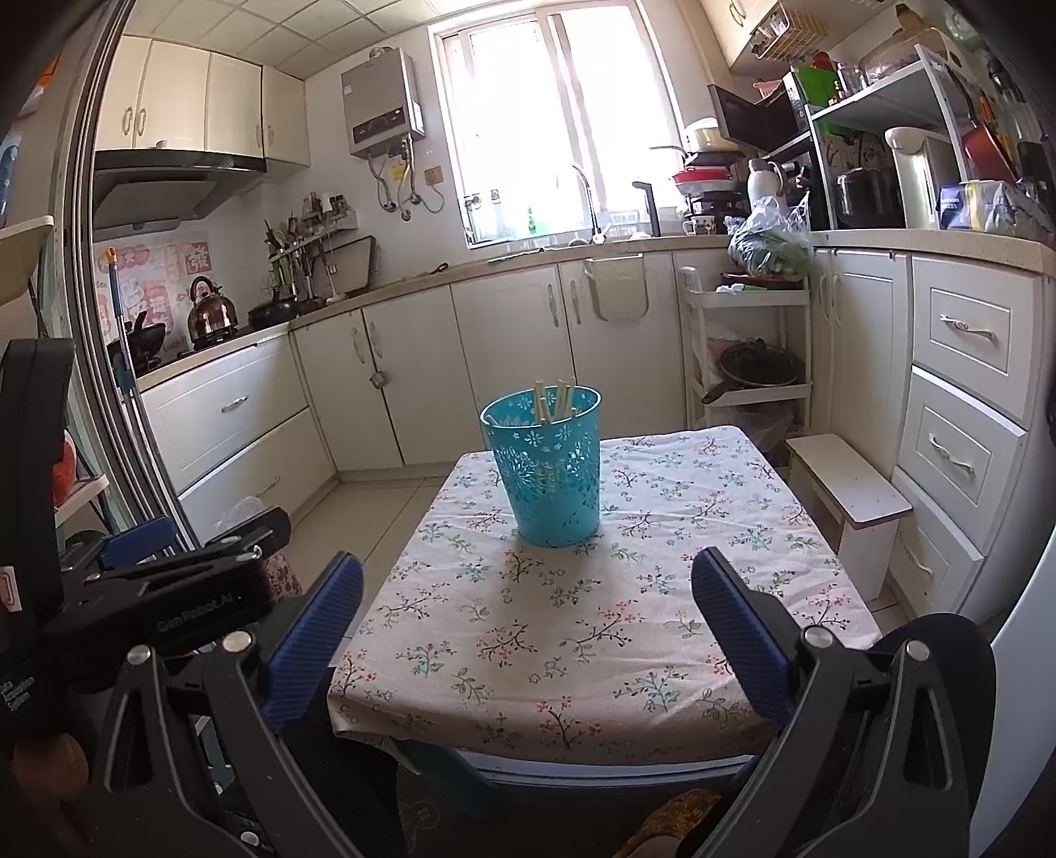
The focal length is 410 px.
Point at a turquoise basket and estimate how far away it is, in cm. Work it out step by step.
Location: (548, 466)
Endpoints: (500, 472), (599, 464)
Apparent size = √((599 − 500)² + (472 − 464)²) = 99 px
Physical size ≈ 10.7 cm
Distance = focal length × physical size ÷ apparent size = 410 × 10.7 ÷ 99 = 44.3 cm
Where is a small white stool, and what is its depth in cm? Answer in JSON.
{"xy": [859, 499], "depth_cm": 60.9}
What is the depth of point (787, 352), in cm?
106.8
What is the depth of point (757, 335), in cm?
112.7
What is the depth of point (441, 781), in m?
0.380
